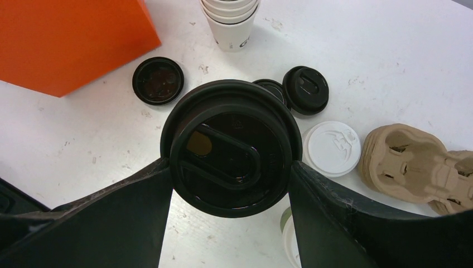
Query: Should the black lid located at (158,75) go down or up in the frame in order to reach the white lid located at (332,144)?
Result: down
Query: I'm curious, is the black lid located at (158,75) wider than 7 cm? Reply YES or NO.
Result: YES.
Query: To place the white lid located at (332,144) at the black lid located at (158,75), which direction across the image would it travel, left or right?
Result: left
